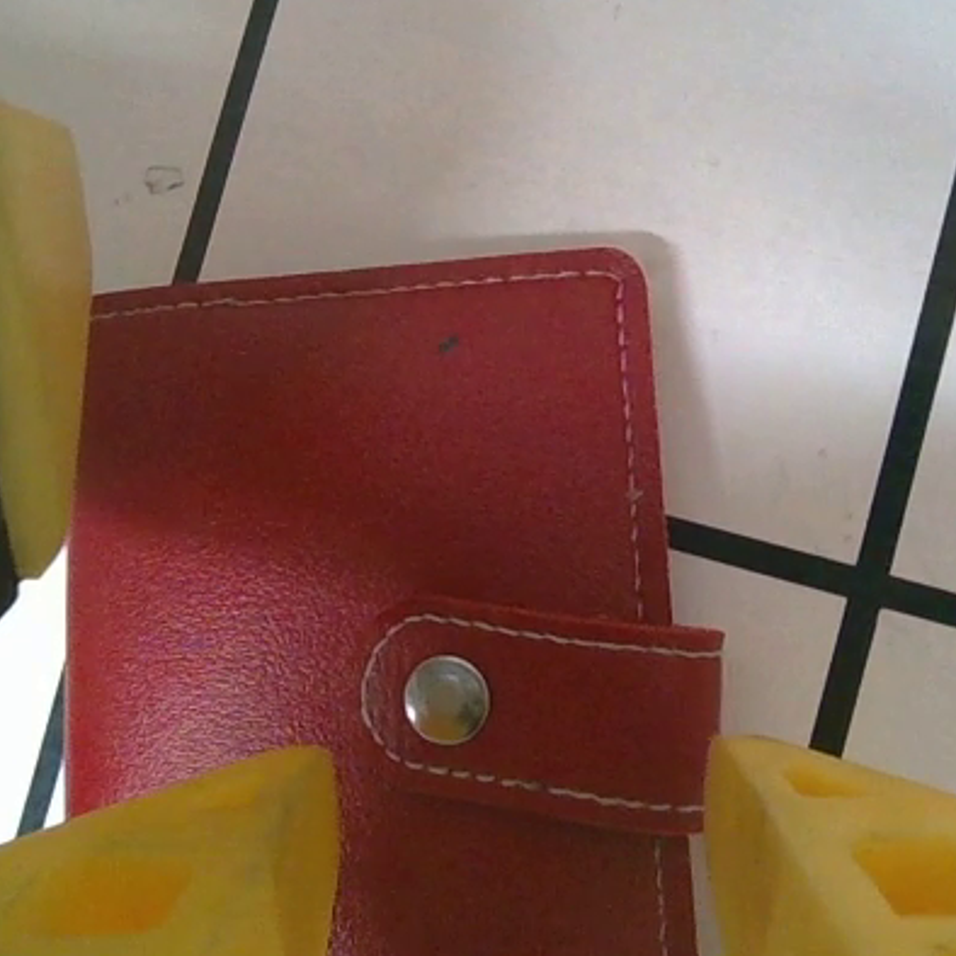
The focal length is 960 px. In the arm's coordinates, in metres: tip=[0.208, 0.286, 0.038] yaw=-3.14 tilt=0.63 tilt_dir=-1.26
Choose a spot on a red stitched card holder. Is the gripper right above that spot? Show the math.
Red stitched card holder: at (355, 479)
Going straight down, the gripper lands at: (535, 774)
Gap right in the image ≈ -0.022 m
Gap up in the image ≈ 0.033 m
Image right, in the arm's axes = (cos(yaw), sin(yaw)) = (cos(-3.14), sin(-3.14)) = (-1.000, -0.002)
Image up, in the arm's axes = (-sin(yaw), cos(yaw)) = (0.002, -1.000)
Move = gap right × image right + gap up × image up = -0.022 × (-1.000, -0.002) + 0.033 × (0.002, -1.000) = (0.022, -0.033) m
Goal = tip + move = (0.208, 0.286) + (0.022, -0.033) = (0.230, 0.253) m
Length of the move = √(0.022² + (-0.033)²) = 0.040 m
Lined up (within 0.02 m)? 0.040 ≥ 0.02, so no
